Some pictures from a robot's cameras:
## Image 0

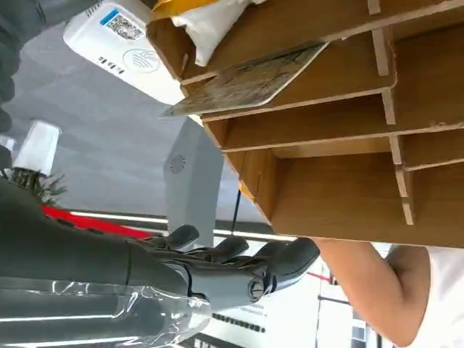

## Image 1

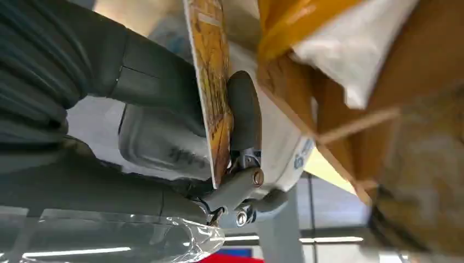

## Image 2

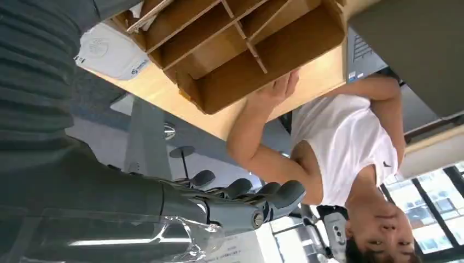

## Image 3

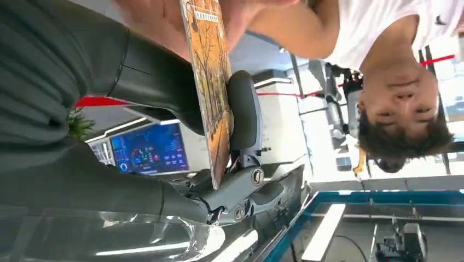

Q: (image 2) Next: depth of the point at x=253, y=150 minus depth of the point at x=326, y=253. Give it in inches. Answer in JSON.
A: {"value_in": -46.4}
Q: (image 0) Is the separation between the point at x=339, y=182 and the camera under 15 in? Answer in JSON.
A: {"value": true}
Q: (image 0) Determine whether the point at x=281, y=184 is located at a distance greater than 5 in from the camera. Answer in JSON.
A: {"value": true}
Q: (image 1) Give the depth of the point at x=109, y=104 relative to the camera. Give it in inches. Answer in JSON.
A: {"value_in": 62.3}
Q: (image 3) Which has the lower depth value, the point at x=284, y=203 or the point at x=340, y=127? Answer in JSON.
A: {"value": "point at x=340, y=127"}
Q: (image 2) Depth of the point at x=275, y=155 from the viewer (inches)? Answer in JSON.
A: {"value_in": 30.4}
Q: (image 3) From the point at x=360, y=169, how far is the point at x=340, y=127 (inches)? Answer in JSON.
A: {"value_in": 15.1}
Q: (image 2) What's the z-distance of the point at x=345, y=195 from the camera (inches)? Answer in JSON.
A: {"value_in": 32.2}
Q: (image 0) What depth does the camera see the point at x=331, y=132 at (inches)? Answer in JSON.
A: {"value_in": 6.7}
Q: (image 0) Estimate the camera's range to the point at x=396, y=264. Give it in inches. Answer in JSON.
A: {"value_in": 28.2}
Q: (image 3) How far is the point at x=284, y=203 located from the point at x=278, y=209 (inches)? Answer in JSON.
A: {"value_in": 7.7}
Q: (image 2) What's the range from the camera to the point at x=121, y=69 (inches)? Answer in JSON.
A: {"value_in": 14.3}
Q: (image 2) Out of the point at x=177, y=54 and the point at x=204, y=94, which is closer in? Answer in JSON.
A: {"value": "point at x=177, y=54"}
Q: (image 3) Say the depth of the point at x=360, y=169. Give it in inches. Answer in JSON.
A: {"value_in": 66.6}
